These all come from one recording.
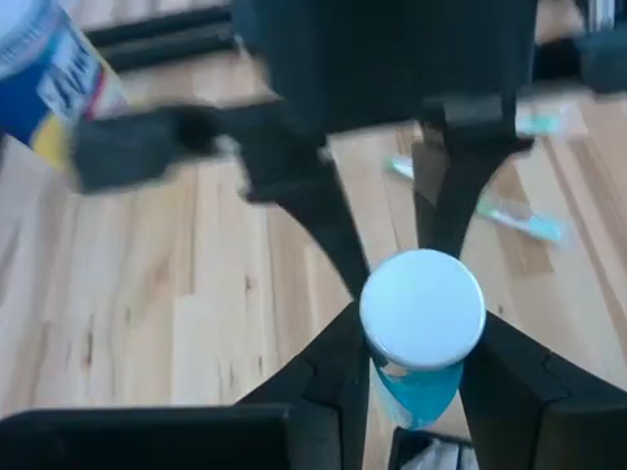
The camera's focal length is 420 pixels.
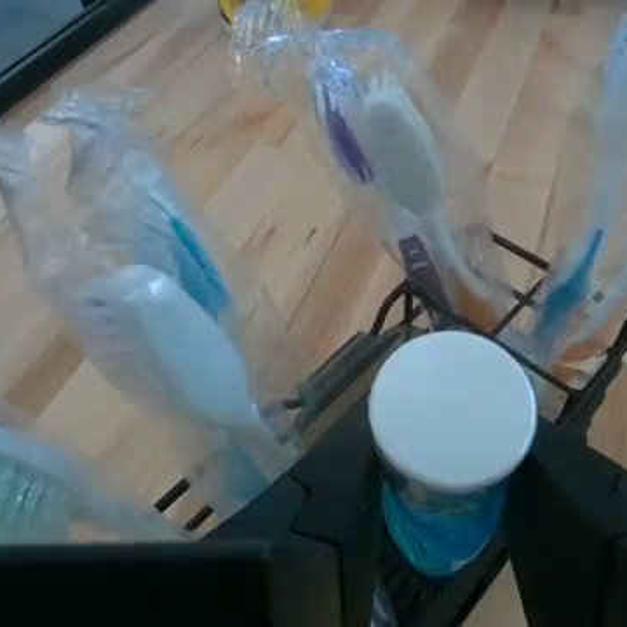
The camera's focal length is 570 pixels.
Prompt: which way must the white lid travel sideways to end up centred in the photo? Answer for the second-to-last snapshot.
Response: left

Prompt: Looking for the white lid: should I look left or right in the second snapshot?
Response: right

